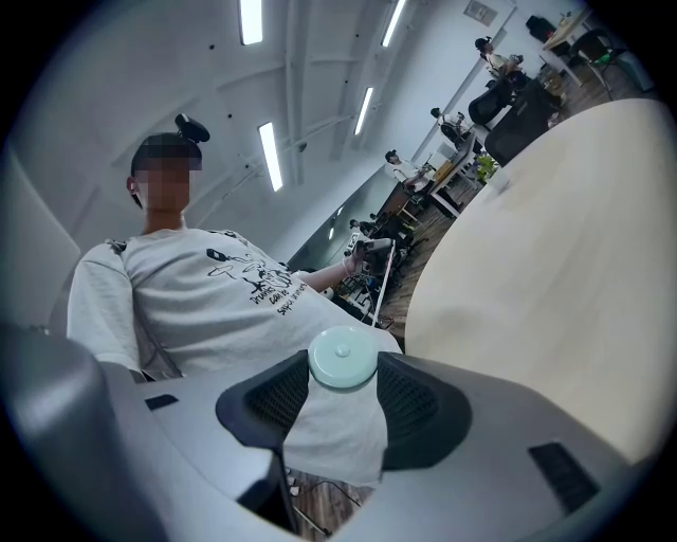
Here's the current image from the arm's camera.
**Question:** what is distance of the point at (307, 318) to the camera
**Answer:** I'd say 29.7 centimetres.

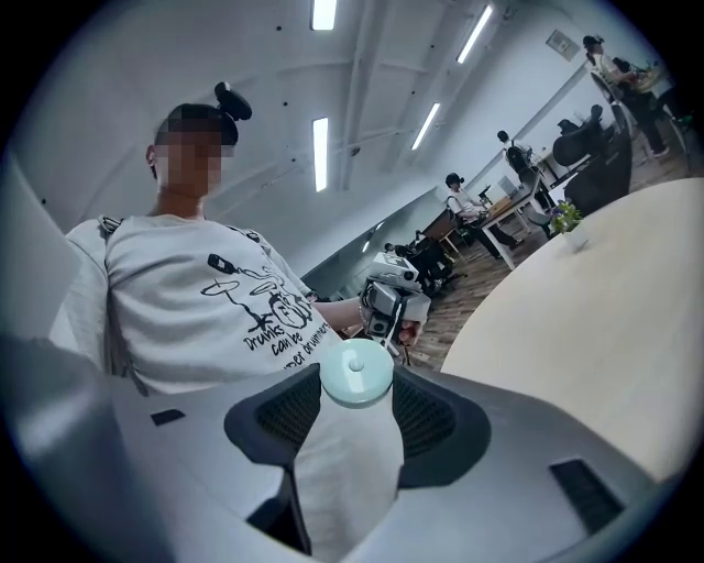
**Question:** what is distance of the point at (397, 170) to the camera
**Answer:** I'd say 477.2 centimetres.

